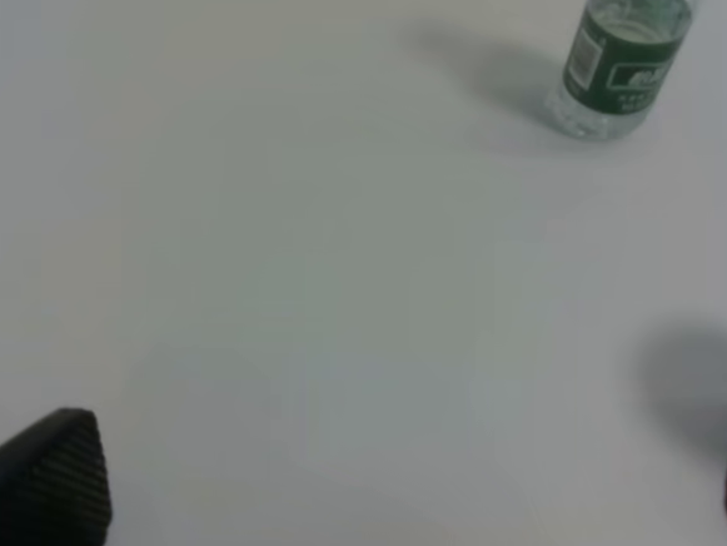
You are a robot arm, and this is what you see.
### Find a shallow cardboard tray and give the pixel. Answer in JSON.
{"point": null}

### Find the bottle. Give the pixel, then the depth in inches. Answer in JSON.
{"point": [618, 61], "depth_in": 16.1}

